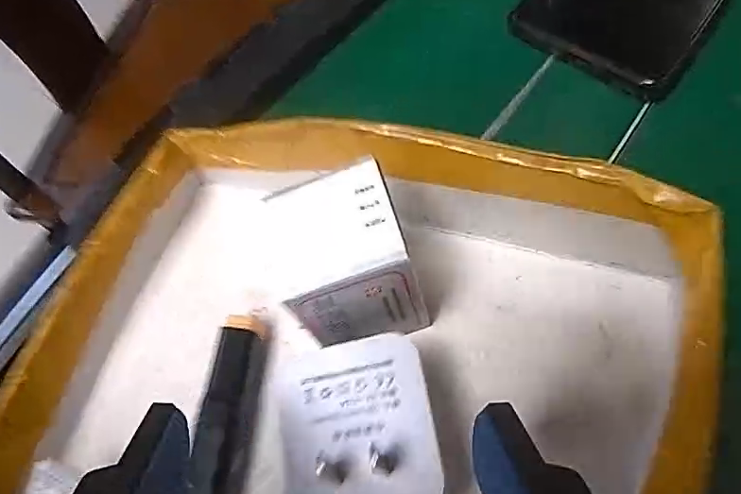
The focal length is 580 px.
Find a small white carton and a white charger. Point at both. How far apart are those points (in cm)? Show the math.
Small white carton: at (357, 248), depth ≈ 14.5 cm
White charger: at (368, 437), depth ≈ 14.4 cm
Difference across the image ≈ 4.8 cm
Depth difference = 14.5 − 14.4 = 0.1 cm
Distance = √(difference across the image² + depth difference²) = √(4.8² + 0.1²) = 4.8 cm
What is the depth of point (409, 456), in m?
0.14
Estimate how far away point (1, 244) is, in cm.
140.0
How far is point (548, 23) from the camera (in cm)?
21.8
